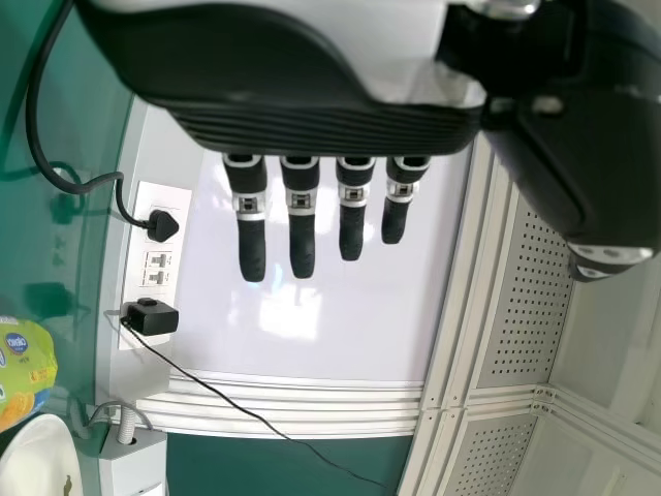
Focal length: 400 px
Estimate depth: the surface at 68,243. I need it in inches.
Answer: Estimated at 11.6 in.
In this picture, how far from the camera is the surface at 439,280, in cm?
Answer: Roughly 71.9 cm.
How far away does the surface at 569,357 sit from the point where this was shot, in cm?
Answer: I'd say 83.0 cm.
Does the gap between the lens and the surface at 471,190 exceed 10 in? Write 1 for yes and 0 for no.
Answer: 1
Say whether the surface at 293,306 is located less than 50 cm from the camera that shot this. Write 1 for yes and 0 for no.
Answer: 0
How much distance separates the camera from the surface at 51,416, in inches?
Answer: Around 9.0 in.
